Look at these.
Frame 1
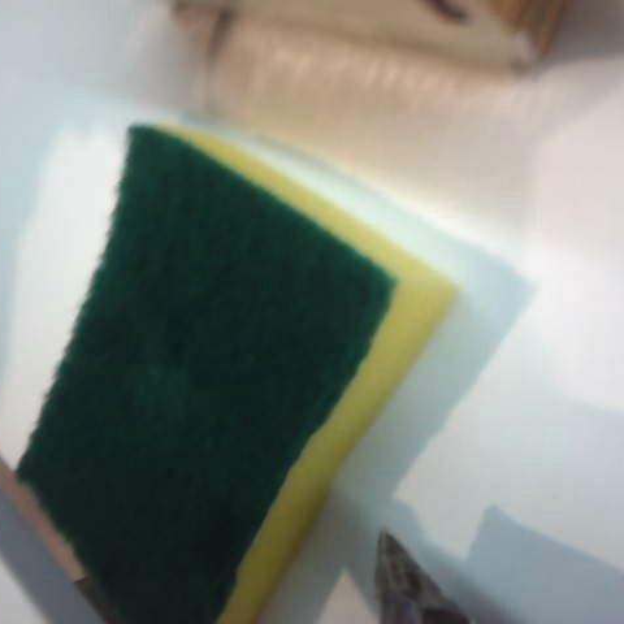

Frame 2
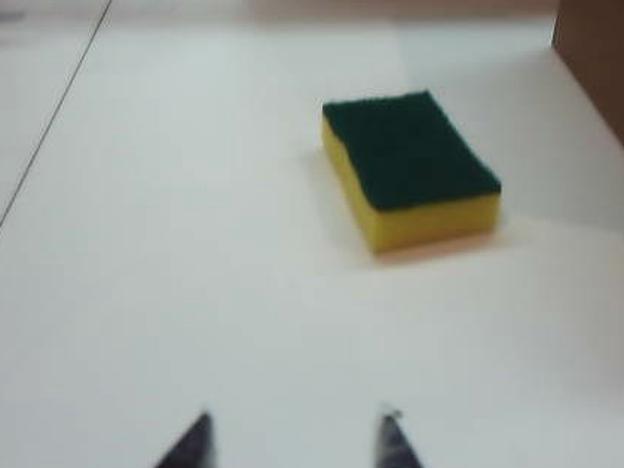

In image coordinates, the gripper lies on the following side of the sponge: left.
